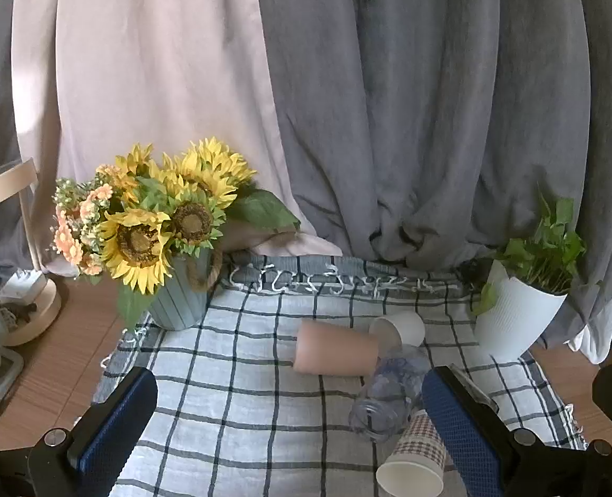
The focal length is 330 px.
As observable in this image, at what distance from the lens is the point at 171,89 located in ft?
1.436

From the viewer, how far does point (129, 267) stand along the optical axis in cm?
32.1

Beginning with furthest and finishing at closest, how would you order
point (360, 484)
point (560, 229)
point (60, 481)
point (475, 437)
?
point (560, 229) → point (360, 484) → point (475, 437) → point (60, 481)

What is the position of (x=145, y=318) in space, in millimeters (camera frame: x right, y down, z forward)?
(-266, 113, 481)

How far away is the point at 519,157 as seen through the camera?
438mm

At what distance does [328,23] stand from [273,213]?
0.289 m

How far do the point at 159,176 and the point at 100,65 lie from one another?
0.246 metres

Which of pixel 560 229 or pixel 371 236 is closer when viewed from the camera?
pixel 560 229

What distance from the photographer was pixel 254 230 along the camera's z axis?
0.576m

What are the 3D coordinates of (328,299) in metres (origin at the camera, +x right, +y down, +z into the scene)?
(0.038, 0.088, 0.553)

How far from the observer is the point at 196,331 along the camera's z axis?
1.536 ft

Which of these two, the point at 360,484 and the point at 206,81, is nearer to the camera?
the point at 360,484

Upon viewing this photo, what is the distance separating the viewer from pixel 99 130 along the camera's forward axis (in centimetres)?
41.7

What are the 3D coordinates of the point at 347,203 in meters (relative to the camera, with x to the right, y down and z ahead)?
(0.068, -0.074, 0.521)

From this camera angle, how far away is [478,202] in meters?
0.552

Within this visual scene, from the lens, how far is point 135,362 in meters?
0.398

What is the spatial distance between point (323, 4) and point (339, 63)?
0.300 ft

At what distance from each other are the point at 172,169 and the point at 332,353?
30.4cm

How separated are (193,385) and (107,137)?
401 millimetres

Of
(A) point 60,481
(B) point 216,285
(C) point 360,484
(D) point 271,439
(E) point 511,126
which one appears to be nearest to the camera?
(A) point 60,481

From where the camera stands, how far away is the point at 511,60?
376 mm

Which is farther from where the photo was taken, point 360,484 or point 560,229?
point 560,229

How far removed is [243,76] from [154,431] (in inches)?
20.00
